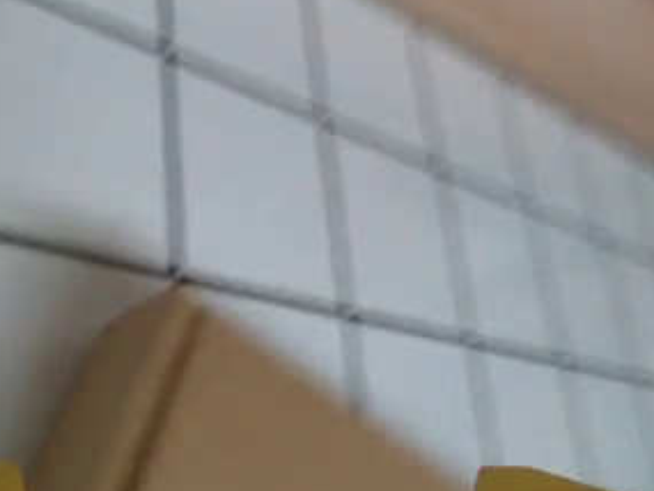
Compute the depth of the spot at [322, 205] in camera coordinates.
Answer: About 42.7 cm.
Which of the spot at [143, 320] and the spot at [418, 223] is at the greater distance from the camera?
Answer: The spot at [418, 223] is the farther one.
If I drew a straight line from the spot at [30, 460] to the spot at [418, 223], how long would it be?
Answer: Close to 26.5 cm.
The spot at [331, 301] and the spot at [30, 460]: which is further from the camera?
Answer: The spot at [331, 301] is more distant.
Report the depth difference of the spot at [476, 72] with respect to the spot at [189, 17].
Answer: by 20.5 cm
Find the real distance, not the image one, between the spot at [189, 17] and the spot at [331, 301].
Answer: About 14.2 cm.
